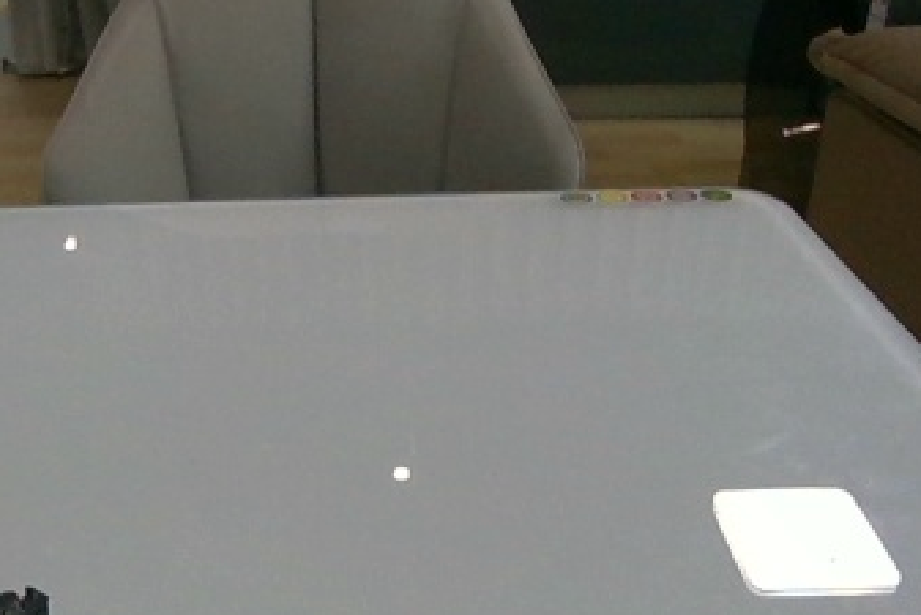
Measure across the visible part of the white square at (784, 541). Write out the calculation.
Real size ≈ 7.3 cm
Opposite edges: (728, 541), (881, 541)
Apparent size = 881 - 728 = 153 px
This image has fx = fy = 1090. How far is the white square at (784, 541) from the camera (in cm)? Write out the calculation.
Distance from the camera = focal length * real size / apparent size = 1090 * 7.3 / 153 = 52.0 cm
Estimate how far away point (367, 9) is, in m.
1.001
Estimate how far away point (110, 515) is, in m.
0.536
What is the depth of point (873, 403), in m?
0.617
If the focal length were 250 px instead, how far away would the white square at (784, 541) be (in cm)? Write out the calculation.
Distance from the camera = focal length * real size / apparent size = 250 * 7.3 / 153 = 11.9 cm
